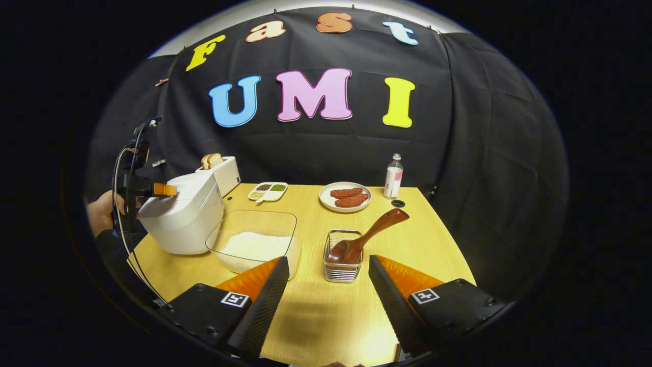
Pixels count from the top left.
(1) In terms of distance to the camera, which is greater: the wooden table at pixel column 316, row 311 or the small bottle at pixel column 393, row 176?
Solution: small bottle
(2) Note to self: check how much farther point column 416, row 179 is from the camera than the wooden spoon at pixel column 368, row 235. Give it in centimetres. Just the number.
Solution: 56.7
(3) How far is the small bottle at pixel column 393, row 176 located from point column 416, row 179? Give it in centimetres. Just the number.
Solution: 38.0
(4) Could you estimate how far point column 286, row 117 is from the camera? Give it in centimetres. Just the number.
Solution: 68.9
(5) How far is point column 223, row 241 to the wooden spoon at pixel column 368, row 235? Give it in centimetres. Just the number.
Solution: 40.3
(6) Where along the depth axis is point column 223, row 241, counting from the camera? Give it in centimetres. Just the number.
Solution: 38.4
(7) How far are the wooden table at pixel column 316, row 311 and point column 250, row 175 from each other? Give it in centimetres. Just the number.
Solution: 81.4
